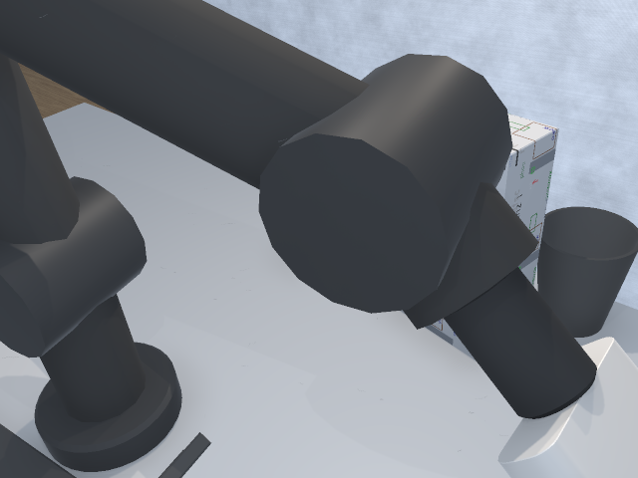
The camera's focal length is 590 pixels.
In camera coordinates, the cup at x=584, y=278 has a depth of 53.1 cm.
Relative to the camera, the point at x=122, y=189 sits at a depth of 90.9 cm.
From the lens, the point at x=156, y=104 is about 28.6 cm away.
